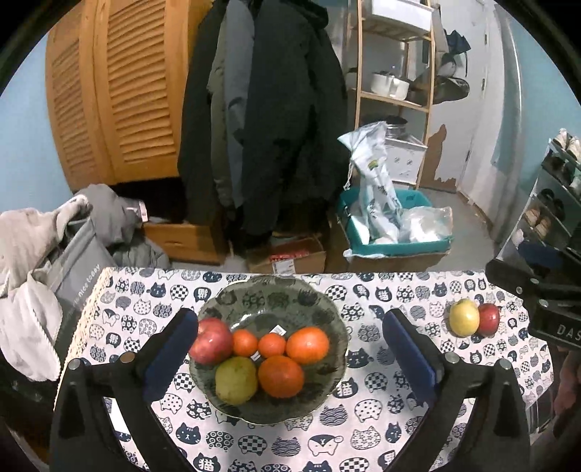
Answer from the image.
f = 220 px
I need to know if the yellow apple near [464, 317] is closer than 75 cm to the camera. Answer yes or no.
Yes.
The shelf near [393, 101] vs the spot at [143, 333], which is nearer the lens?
The spot at [143, 333] is nearer the lens.
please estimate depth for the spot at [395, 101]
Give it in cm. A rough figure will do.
I'd estimate 60 cm.
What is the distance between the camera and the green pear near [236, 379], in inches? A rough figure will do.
I'd say 10 in.
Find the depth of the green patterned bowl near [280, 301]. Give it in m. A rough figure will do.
About 0.40 m.
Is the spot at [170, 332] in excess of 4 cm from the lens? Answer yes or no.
Yes.
